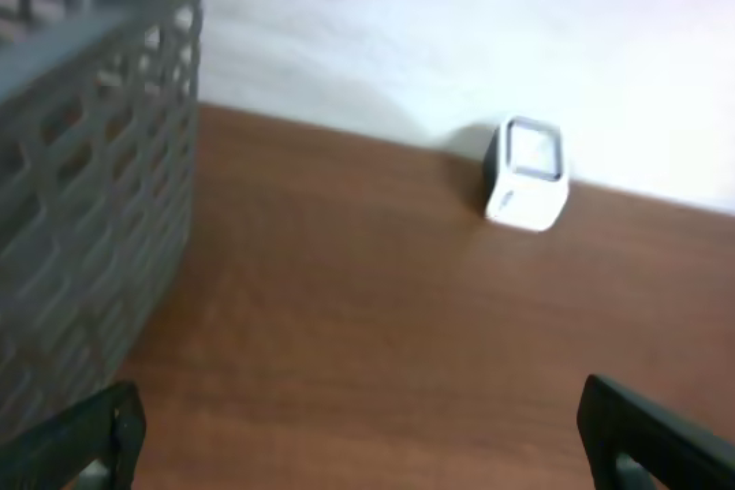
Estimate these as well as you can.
Operator: For the grey basket seen at (52, 255), what's the left/right correction for the gripper?
Robot: left: 132 millimeters
Operator: Would the gripper still be short of the grey basket seen at (52, 255) after advancing 200 millimeters in the direction it points?
Robot: no
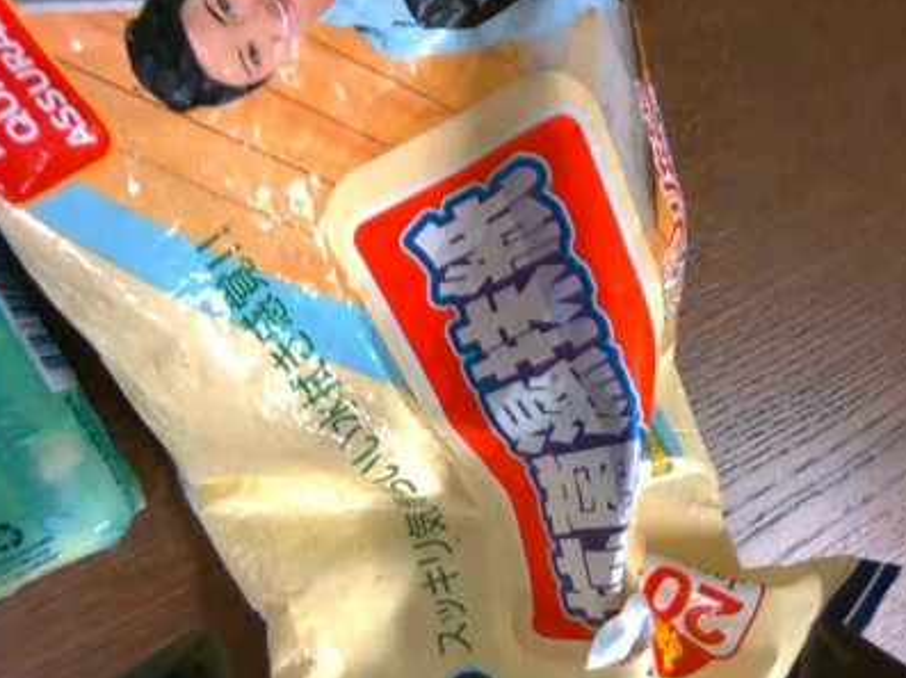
Operator: For the packet seen at (343, 222), what's the left/right correction for the gripper?
Robot: left: 27 millimeters
Operator: Would the gripper still be short of the packet seen at (343, 222) after advancing 100 millimeters in the direction it points?
Robot: no
